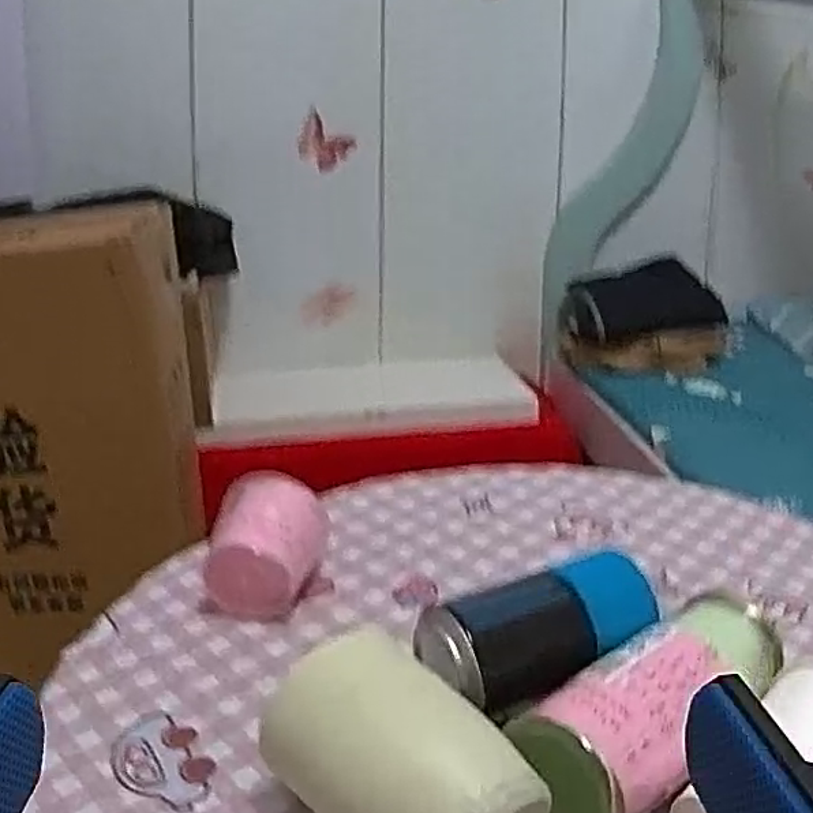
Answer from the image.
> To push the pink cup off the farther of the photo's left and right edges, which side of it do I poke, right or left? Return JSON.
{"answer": "left"}
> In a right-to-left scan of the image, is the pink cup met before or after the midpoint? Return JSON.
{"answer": "after"}
